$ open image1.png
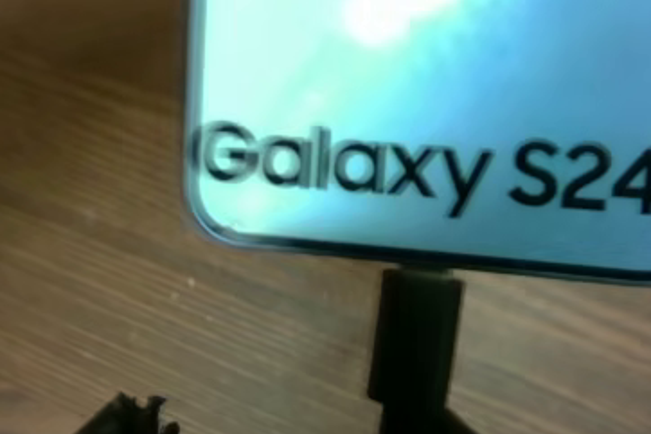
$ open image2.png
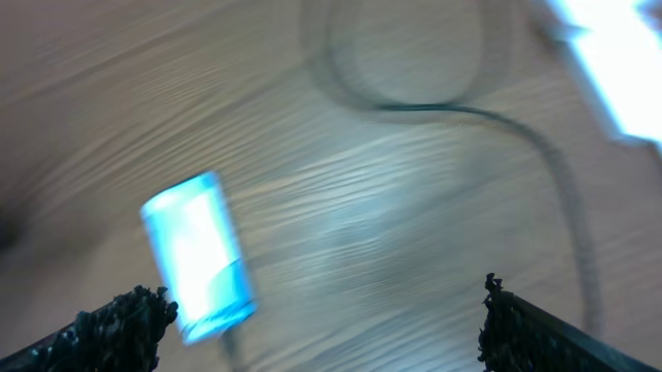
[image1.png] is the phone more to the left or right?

right

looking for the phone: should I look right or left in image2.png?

left

